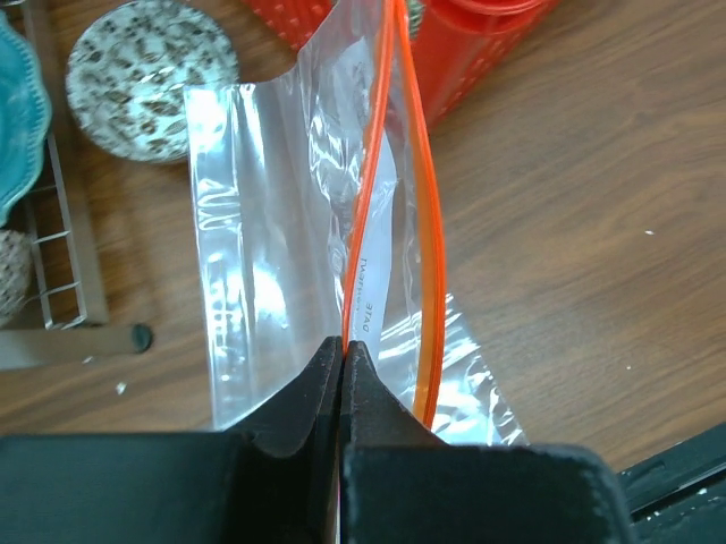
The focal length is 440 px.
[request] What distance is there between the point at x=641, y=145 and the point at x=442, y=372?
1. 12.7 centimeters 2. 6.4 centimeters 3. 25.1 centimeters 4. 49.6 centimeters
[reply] 3
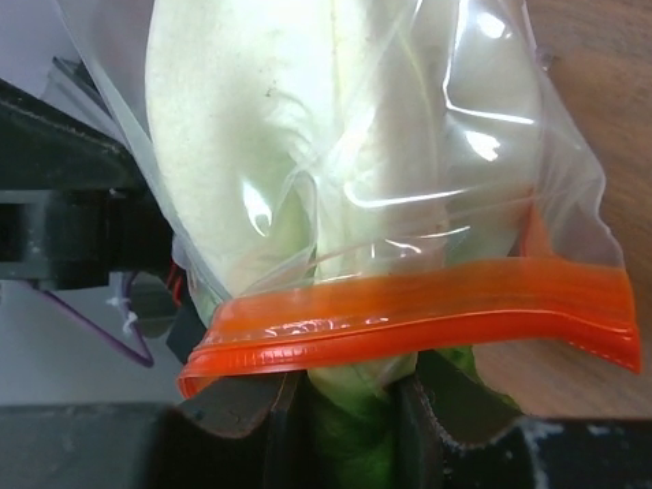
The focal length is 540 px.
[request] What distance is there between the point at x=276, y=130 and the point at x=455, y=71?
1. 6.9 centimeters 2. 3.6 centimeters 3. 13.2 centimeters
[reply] 2
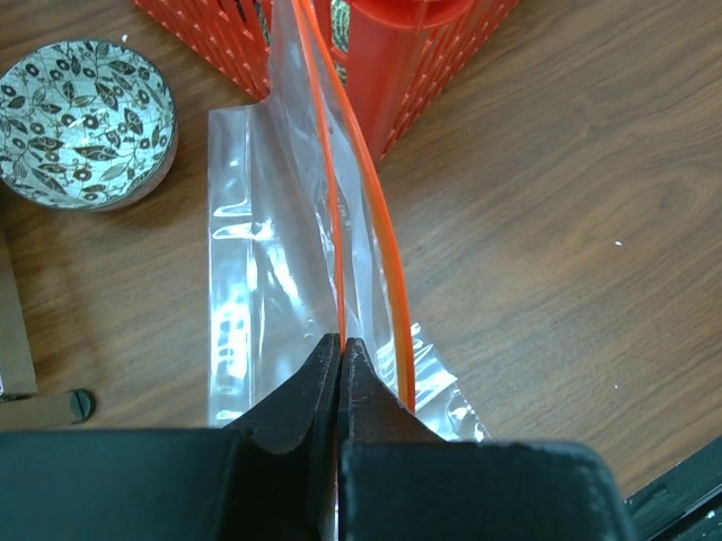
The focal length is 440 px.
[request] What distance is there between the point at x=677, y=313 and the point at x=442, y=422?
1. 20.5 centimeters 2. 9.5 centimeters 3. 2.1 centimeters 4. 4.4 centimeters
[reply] 1
